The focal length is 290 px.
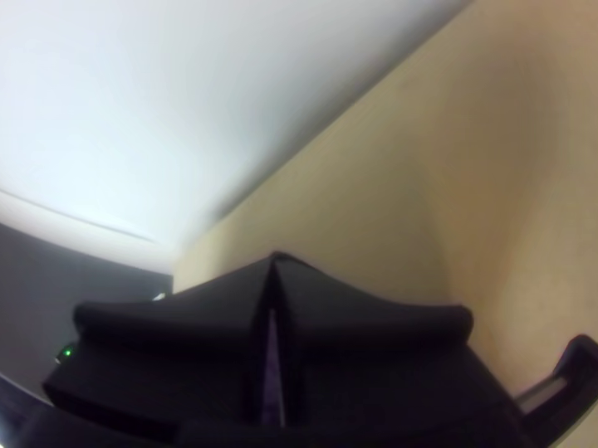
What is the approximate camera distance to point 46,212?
97.0 centimetres

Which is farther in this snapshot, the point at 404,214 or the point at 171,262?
the point at 171,262

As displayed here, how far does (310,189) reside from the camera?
440 millimetres

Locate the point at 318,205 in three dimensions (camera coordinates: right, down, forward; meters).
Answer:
(0.029, -0.027, 0.416)

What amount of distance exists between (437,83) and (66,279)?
2.030 meters

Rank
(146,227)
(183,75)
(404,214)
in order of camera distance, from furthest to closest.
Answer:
(146,227)
(183,75)
(404,214)

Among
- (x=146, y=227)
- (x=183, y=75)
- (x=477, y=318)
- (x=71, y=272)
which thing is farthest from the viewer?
(x=71, y=272)

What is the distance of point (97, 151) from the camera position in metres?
0.666

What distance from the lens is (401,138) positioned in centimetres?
31.9

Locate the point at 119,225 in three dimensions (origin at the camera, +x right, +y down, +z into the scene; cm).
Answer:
(-80.5, 2.6, 110.5)

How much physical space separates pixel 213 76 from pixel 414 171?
17.78 inches

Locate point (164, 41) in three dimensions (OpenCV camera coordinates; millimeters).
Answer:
(-254, -343, 416)

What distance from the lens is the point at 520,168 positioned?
0.651 feet

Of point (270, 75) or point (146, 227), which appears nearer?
point (270, 75)

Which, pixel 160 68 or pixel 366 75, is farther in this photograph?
pixel 366 75

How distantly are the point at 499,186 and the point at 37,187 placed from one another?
4.479ft

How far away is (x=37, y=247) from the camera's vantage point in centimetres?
124.7

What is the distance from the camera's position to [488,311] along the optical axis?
7.91 inches

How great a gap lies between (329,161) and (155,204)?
794mm

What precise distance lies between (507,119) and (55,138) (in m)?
1.000

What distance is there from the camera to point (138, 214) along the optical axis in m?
1.023

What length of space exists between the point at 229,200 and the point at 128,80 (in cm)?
56.1

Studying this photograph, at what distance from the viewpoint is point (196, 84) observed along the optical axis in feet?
1.729
